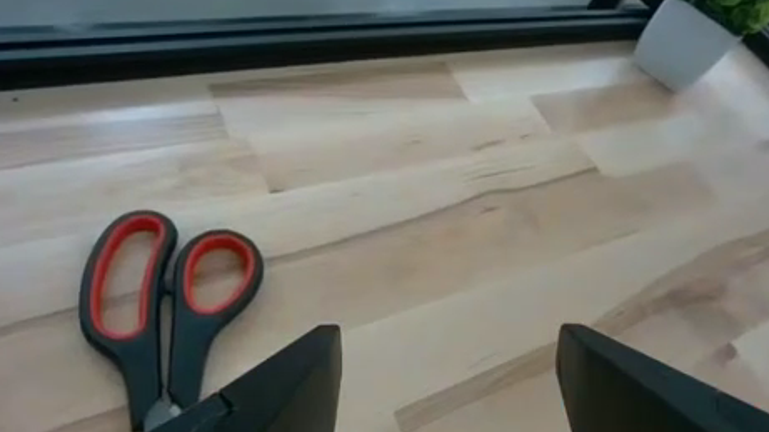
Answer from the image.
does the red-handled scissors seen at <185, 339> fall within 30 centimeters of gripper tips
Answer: Yep
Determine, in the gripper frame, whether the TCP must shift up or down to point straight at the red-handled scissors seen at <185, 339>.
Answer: Down
